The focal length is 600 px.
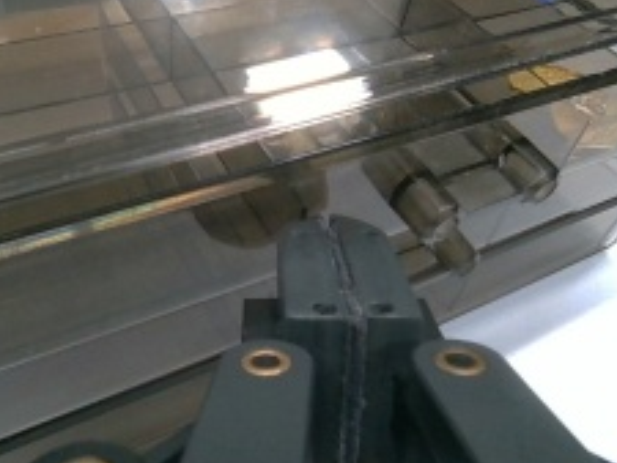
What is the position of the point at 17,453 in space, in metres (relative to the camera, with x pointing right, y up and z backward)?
(-0.055, -0.042, -0.108)

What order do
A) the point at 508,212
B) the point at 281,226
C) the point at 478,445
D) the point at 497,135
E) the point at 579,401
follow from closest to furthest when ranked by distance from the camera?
the point at 478,445
the point at 281,226
the point at 497,135
the point at 508,212
the point at 579,401

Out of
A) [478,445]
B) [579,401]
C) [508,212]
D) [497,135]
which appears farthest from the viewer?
[579,401]

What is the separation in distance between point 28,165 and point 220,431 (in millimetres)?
39

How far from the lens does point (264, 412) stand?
0.206ft

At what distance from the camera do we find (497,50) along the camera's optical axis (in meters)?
0.11

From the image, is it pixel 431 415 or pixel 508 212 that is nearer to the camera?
pixel 431 415

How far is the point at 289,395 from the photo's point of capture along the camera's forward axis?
66 millimetres

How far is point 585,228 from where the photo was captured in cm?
20.8

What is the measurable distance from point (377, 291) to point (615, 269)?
18.0cm

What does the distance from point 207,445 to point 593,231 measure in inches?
7.59

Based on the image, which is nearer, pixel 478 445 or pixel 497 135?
pixel 478 445

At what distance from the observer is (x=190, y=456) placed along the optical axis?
56 mm

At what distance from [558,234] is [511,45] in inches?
4.08

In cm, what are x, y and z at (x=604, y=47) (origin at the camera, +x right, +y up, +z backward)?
(6.4, 4.0, -13.3)

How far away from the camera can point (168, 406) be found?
0.448 ft

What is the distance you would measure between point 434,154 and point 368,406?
0.05 metres

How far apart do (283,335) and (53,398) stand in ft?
0.16

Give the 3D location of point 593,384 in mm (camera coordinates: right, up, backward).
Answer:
(91, -49, -197)

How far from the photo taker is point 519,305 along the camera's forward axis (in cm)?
21.4

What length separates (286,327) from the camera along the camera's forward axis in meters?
0.08

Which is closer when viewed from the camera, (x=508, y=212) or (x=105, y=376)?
(x=105, y=376)

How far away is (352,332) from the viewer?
8.0 cm
